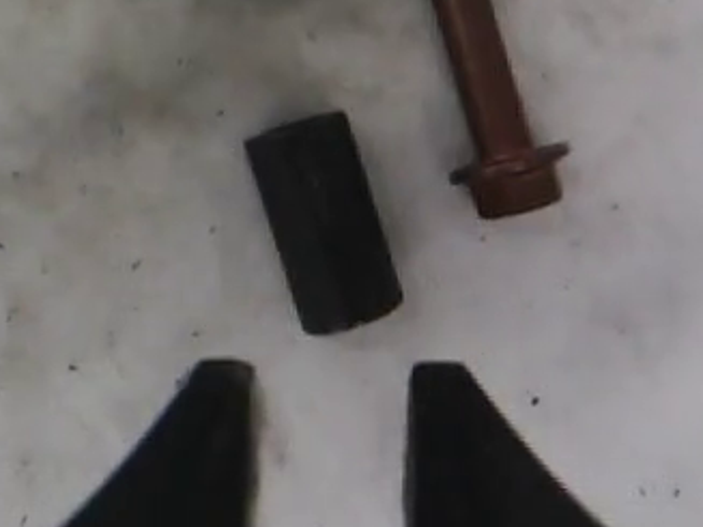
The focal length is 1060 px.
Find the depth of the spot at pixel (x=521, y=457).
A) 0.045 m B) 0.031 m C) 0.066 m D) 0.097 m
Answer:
D
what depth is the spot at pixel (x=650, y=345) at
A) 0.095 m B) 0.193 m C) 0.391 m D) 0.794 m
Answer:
B
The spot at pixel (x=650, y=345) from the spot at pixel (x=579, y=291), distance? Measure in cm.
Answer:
1.6 cm
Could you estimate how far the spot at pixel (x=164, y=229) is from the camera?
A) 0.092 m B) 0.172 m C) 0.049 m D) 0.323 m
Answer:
B
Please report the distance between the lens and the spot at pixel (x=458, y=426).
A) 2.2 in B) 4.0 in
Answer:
B
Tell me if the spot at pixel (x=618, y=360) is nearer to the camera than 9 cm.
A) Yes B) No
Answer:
B
